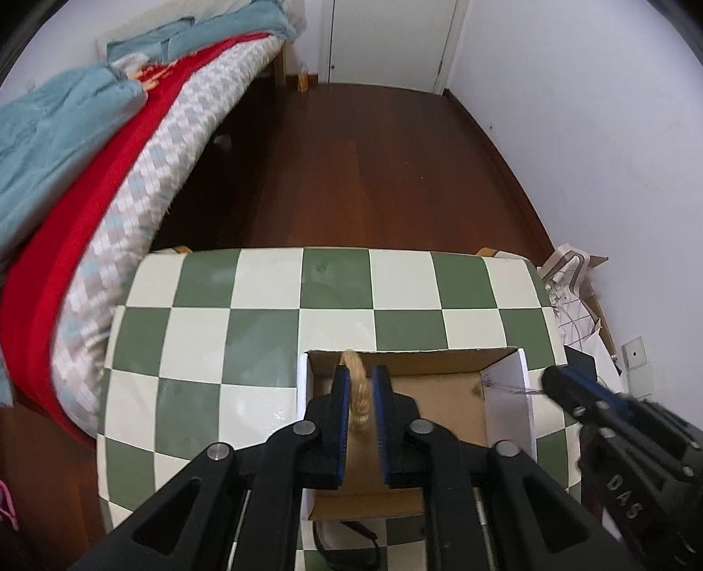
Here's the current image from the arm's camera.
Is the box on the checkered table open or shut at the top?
Open at the top
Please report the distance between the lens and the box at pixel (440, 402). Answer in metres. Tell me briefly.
It's about 0.245 m away.
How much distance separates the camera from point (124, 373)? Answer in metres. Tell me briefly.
The depth is 0.226 m.
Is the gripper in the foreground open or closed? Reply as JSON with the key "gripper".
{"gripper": "slightly open"}
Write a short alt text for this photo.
A robot gripper over a green and white checkered table in a bedroom with a dark wood floor.
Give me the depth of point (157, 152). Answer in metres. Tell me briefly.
Depth: 0.414 m.
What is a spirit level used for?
A spirit level is used to check whether a surface is perfectly horizontal or vertical.
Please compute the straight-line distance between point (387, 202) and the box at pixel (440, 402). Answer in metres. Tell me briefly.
Approximately 0.888 m.
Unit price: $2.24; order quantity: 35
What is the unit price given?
The unit price is $2.24.
